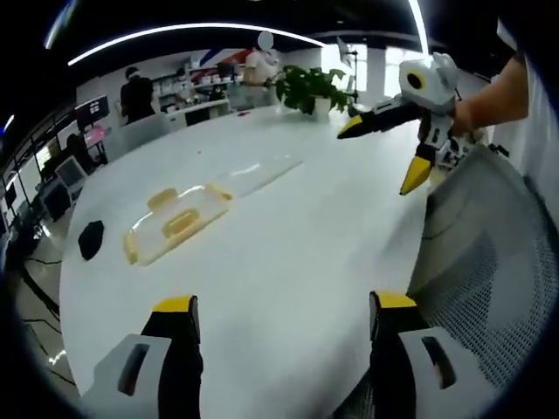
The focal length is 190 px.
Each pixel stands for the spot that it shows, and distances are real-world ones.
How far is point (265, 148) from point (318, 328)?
0.459m

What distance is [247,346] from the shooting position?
132mm

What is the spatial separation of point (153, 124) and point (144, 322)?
3.746 feet

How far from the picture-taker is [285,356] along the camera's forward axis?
124mm

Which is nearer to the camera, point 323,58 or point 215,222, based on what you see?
point 215,222

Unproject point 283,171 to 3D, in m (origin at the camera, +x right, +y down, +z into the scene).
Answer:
(-0.001, -0.082, 0.383)

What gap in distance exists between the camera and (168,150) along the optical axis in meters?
0.588

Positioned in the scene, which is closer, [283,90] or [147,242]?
[147,242]

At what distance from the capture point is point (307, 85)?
0.659 metres

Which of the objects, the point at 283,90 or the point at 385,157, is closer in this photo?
the point at 385,157

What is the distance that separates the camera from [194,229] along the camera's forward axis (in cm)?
24.2

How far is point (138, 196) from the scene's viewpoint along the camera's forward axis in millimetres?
335

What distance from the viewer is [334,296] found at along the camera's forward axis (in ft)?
0.560

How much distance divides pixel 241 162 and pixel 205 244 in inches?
10.09

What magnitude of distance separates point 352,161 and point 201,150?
453mm

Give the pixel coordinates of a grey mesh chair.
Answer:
[489, 262]

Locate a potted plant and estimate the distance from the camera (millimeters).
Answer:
(310, 87), 668 millimeters

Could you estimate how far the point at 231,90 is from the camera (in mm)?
2972

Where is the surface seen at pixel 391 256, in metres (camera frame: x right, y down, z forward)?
(0.137, 0.058, 0.203)

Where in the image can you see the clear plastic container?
[175,225]

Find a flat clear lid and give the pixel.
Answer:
(262, 175)

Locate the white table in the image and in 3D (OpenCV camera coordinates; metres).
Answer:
(297,253), at (0.016, 0.051, 0.217)
